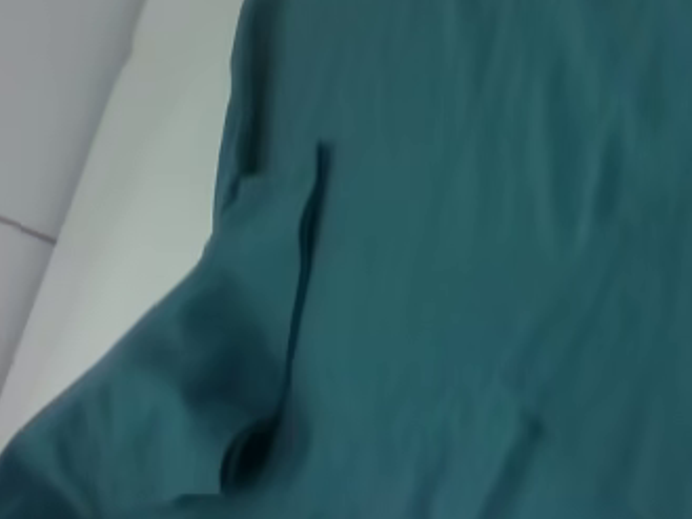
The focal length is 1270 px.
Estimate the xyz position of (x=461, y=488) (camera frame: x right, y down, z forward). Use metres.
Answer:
(0.034, 0.066, 0.372)

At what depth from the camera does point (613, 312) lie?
1.136 ft

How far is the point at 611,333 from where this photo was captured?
0.344 meters

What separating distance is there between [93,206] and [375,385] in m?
0.558

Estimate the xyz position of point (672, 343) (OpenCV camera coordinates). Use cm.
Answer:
(8.3, 2.2, 32.2)

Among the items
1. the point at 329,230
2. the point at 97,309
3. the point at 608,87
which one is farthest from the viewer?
the point at 97,309

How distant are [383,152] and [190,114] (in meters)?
0.328

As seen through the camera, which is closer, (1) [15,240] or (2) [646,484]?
(2) [646,484]

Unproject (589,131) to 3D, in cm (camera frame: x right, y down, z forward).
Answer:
(7.5, -3.9, 38.5)

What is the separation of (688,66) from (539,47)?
0.283ft

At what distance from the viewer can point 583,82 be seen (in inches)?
15.73

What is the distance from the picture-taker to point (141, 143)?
903 millimetres

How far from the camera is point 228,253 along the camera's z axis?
0.605 metres

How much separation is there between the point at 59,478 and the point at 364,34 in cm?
23.7

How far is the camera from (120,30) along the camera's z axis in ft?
3.567

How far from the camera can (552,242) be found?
1.249 feet

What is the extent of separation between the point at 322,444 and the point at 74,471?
0.151 meters

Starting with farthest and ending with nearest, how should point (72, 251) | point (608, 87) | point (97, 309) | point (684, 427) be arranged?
point (72, 251)
point (97, 309)
point (608, 87)
point (684, 427)

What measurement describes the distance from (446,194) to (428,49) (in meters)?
0.090

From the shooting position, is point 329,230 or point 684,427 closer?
point 684,427

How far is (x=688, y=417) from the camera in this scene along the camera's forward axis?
12.12 inches

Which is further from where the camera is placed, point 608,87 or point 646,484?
point 608,87

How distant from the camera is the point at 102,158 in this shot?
99.2 cm
